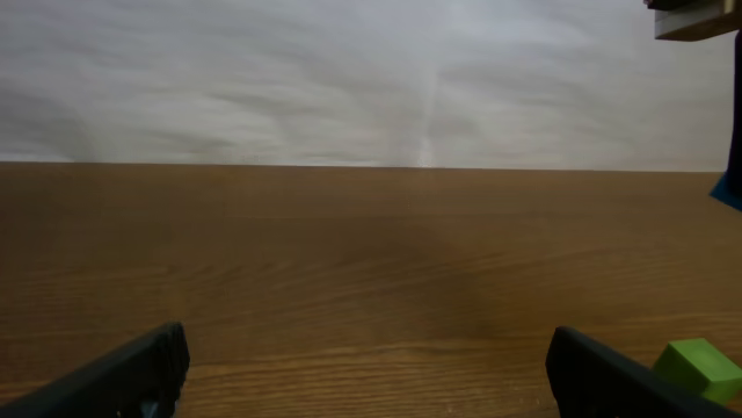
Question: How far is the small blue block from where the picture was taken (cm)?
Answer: 20.5 cm

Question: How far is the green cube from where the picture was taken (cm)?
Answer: 21.6 cm

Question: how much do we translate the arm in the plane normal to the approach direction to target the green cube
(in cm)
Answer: right by 18.6 cm, down by 10.3 cm

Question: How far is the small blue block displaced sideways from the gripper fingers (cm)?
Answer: right by 19.1 cm

